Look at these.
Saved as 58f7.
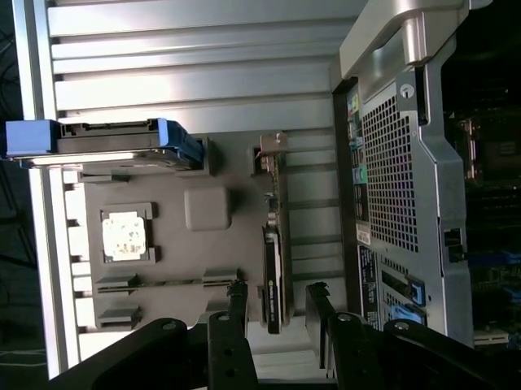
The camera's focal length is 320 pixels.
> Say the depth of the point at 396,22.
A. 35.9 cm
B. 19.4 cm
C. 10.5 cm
B
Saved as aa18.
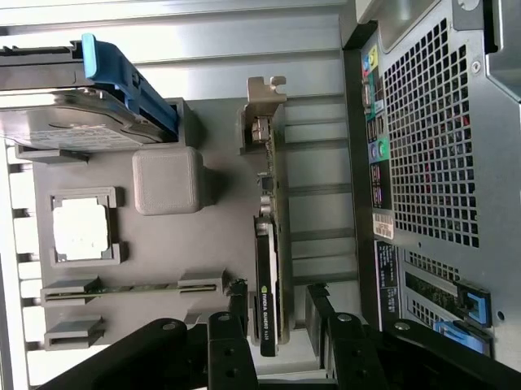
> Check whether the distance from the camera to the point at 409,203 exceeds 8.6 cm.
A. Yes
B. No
A
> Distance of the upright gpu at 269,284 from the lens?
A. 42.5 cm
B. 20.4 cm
B
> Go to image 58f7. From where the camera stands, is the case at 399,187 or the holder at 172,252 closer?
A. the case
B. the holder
A
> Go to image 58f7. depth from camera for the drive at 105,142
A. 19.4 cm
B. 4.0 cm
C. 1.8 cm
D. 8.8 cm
A
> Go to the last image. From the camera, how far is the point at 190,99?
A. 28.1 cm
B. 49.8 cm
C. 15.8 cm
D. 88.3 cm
A
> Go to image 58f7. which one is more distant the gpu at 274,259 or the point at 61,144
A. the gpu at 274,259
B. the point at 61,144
A
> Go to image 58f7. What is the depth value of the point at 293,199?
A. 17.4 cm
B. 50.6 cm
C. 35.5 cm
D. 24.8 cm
C
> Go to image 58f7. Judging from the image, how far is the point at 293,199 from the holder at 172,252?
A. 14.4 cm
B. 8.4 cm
A
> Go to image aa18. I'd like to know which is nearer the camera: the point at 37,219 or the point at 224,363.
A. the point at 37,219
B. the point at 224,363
B
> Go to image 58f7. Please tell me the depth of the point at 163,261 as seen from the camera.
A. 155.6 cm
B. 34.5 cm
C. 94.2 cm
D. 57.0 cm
B
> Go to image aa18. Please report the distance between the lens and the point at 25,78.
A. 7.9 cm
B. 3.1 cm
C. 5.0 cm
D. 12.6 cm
D
